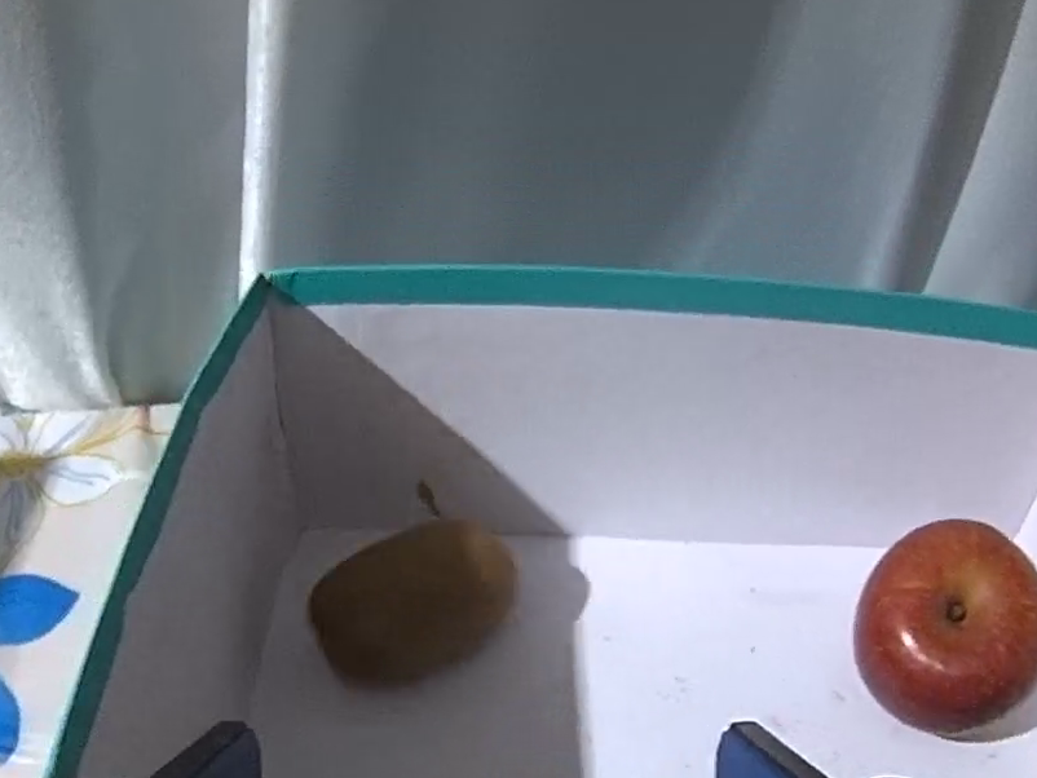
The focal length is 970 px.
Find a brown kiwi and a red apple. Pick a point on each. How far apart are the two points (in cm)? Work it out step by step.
Brown kiwi: pixel (419, 599), depth ~ 29.1 cm
Red apple: pixel (951, 617), depth ~ 26.2 cm
Offset in the image plane ~ 15.8 cm
Depth offset = 29.1 - 26.2 = 2.9 cm
Distance = sqrt(offset in the image plane**2 + depth offset**2) = sqrt(15.8**2 + 2.9**2) = 16.1 cm
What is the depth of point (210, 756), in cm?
12.0
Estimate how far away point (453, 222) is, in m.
0.386
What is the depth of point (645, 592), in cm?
33.1
